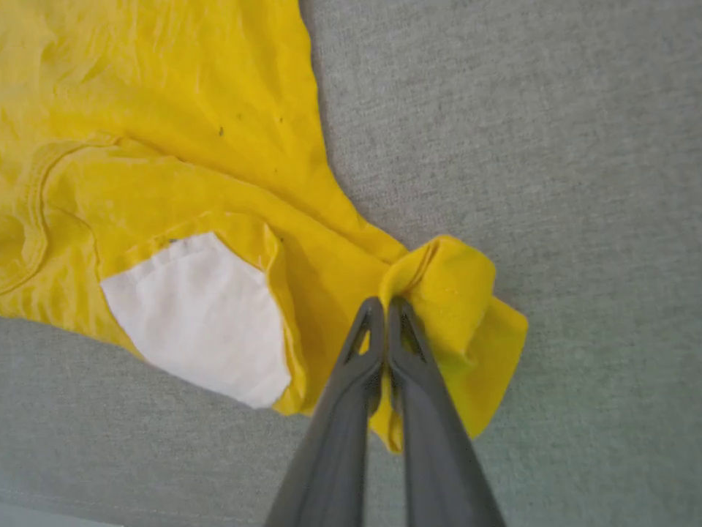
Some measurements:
Question: How far is the spot at (118, 284) from me, looking through this camera? (in meters) Format: JSON
Answer: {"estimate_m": 0.128}

Question: What's the spatial distance between the spot at (317, 258) and the spot at (580, 449)? (in meters) Format: JSON
Answer: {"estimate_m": 0.092}

Question: Is it the case that the spot at (317, 258) is closer to the camera than the spot at (186, 455)? Format: JSON
Answer: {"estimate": true}

Question: Check whether the distance from the camera to the spot at (212, 345) exceeds 0.2 m. Format: JSON
Answer: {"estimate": false}

Question: the spot at (571, 268) further than 0.06 m from cam
Format: JSON
Answer: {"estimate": true}

Question: I want to know how far the spot at (580, 449) is from the camera. (in meters) Format: JSON
Answer: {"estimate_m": 0.092}

Question: Estimate depth: the spot at (502, 480). (in meters) Format: JSON
Answer: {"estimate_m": 0.099}

